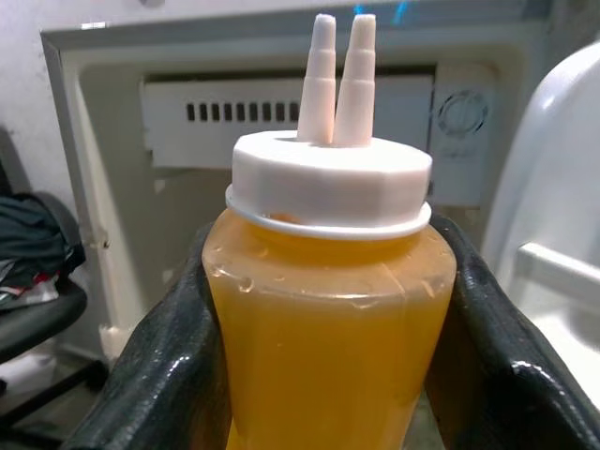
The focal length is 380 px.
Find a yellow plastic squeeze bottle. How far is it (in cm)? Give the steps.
Position in the image: (330, 271)
Edge pixels: (204, 260), (429, 219)
Size in pixels = √((429 − 204)² + (260 − 219)²) = 229 px
True size ≈ 3.9 cm
Depth = focal length × true size / size in pixels = 380 × 3.9 / 229 = 6.5 cm
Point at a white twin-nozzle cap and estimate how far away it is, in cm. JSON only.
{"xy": [328, 180], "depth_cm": 5.6}
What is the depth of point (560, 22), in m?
0.253
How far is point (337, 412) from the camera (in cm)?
6.3
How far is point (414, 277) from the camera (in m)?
0.060
